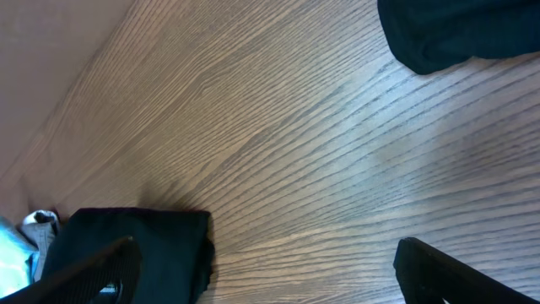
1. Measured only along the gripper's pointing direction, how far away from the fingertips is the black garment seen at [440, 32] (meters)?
Approximately 0.14 meters.
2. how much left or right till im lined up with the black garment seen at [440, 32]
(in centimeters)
12 centimeters right, approximately.
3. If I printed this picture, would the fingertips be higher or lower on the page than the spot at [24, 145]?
The fingertips are lower in the picture.
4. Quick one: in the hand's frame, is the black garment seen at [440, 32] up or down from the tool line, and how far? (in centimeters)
Move the gripper 7 centimeters up.
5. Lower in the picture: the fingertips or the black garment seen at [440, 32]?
The fingertips are lower in the picture.
